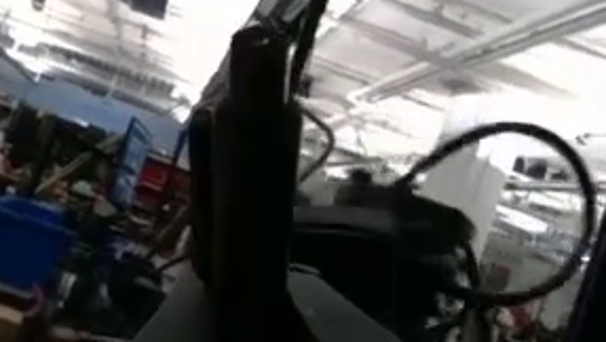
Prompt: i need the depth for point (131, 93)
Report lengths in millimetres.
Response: 5581 millimetres.

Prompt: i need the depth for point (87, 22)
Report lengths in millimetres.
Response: 5464 millimetres.

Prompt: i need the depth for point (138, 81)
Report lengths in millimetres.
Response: 5582 millimetres.

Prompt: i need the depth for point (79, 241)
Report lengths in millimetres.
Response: 1702 millimetres.

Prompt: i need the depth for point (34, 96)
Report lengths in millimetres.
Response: 5500 millimetres.

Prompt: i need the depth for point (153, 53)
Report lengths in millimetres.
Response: 5561 millimetres.

